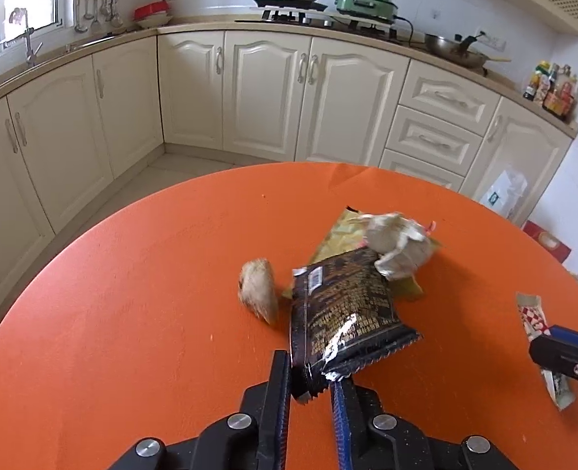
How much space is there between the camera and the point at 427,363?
15.1 cm

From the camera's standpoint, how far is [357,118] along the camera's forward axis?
119.8cm

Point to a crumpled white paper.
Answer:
[399,246]

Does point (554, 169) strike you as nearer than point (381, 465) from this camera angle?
No

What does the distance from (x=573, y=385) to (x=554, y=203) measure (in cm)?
134.0

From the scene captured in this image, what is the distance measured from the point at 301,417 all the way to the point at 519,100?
1.318 m

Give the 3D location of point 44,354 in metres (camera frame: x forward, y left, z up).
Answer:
(0.130, 0.140, -0.059)

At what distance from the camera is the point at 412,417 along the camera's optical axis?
0.419 ft

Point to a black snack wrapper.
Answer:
(347, 310)

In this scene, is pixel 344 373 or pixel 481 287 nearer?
pixel 344 373

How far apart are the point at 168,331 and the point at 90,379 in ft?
0.167

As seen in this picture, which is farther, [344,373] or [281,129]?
[281,129]

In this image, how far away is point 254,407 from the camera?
82mm

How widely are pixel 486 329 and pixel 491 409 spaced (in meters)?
0.057

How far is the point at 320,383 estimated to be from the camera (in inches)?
3.92

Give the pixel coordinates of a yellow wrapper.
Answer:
(342,236)

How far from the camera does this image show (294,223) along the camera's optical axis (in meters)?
0.227

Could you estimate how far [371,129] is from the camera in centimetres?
120.8

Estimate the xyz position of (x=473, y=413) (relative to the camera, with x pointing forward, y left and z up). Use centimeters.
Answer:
(12.9, -9.8, -9.2)

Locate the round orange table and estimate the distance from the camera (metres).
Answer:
(111,335), 0.147 metres

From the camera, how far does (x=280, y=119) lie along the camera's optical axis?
1.297 m
